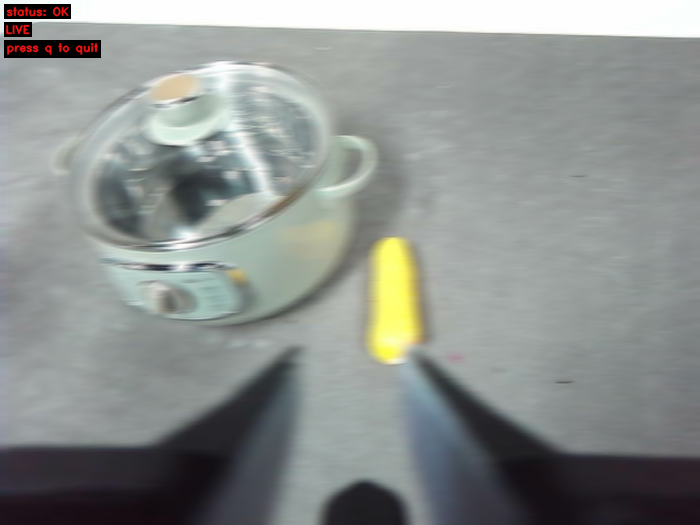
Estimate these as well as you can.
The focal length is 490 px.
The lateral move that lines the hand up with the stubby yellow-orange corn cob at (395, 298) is 33 millimeters to the right.
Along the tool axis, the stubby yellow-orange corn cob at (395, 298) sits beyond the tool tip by 279 millimeters.
